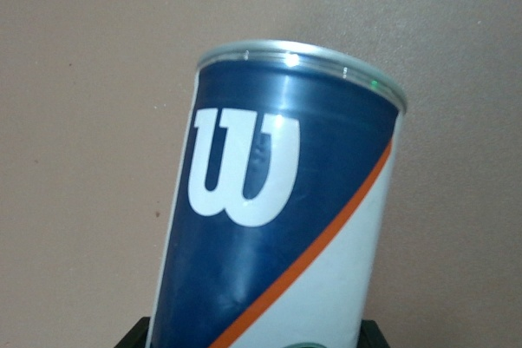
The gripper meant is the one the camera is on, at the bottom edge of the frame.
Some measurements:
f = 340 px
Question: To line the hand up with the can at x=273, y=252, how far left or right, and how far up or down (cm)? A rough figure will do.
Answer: 1 cm to the right; 6 cm up.

